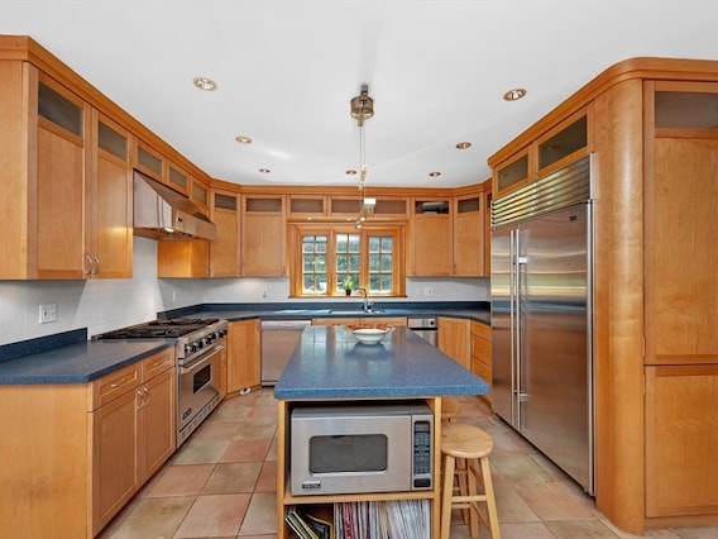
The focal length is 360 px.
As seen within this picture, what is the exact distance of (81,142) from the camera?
2.11 m

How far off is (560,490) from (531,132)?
2.49 metres

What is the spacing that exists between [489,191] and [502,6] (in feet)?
9.85

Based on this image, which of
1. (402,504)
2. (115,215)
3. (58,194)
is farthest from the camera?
(115,215)

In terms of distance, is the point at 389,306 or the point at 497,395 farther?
the point at 389,306

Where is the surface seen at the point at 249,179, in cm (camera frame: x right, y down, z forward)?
(-127, -105, 417)

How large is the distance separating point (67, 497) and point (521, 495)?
2.52 m

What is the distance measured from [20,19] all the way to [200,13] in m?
0.83

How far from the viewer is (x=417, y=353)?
2.14 meters

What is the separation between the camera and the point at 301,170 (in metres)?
3.84

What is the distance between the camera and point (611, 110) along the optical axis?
203 cm

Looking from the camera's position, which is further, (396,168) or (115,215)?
(396,168)

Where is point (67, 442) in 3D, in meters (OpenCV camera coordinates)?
(-1.41, 0.84, 1.73)

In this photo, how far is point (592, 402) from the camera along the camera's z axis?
2.14 meters

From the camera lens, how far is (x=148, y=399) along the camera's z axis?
7.50 feet

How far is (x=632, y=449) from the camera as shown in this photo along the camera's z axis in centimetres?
196

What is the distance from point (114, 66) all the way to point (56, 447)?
1981 mm

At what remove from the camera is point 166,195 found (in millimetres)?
2928

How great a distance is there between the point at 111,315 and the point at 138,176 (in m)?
1.13

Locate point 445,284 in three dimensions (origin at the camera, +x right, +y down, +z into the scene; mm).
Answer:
(1199, 204, 5021)

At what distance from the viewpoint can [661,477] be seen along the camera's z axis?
198 centimetres

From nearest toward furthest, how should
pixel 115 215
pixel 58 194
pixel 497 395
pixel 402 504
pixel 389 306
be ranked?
pixel 402 504 → pixel 58 194 → pixel 115 215 → pixel 497 395 → pixel 389 306

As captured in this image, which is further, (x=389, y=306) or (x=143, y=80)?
(x=389, y=306)
